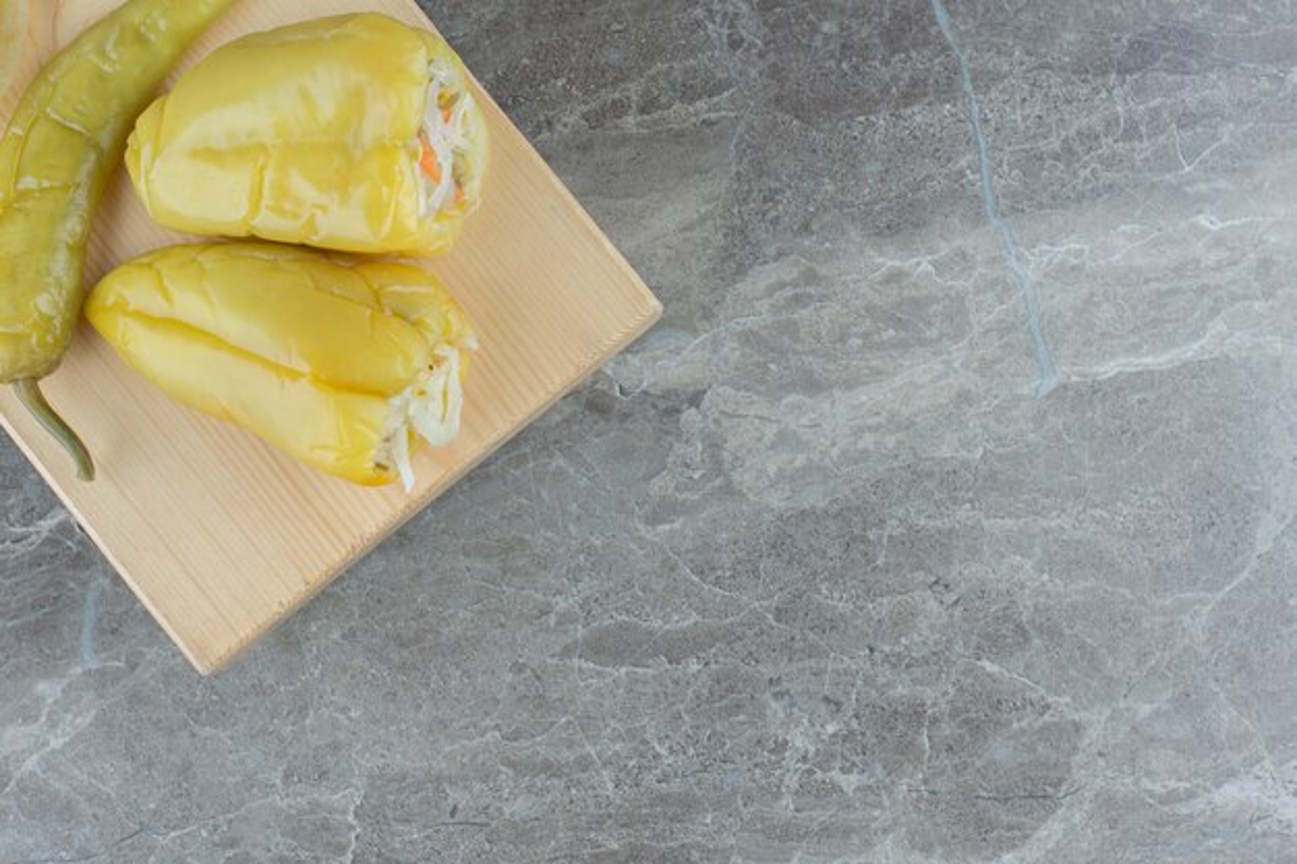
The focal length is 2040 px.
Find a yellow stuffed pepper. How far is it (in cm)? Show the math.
Position in the image: (297, 351)
Opposite edges: (94, 293), (463, 396)
Size in pixels = √((463 - 94)² + (396 - 293)²) = 383 px
Actual size ≈ 9.1 cm
Depth = focal length · actual size / size in pixels = 2040 · 9.1 / 383 = 48.5 cm
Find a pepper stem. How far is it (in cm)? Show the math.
Position in the image: (54, 425)
Opposite edges: (21, 382), (94, 477)
Size in pixels = √((94 - 21)² + (477 - 382)²) = 120 px
Actual size ≈ 2.9 cm
Depth = focal length · actual size / size in pixels = 2040 · 2.9 / 120 = 49.3 cm
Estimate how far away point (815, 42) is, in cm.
60.1
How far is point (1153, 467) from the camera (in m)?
0.597
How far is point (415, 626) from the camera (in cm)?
59.5
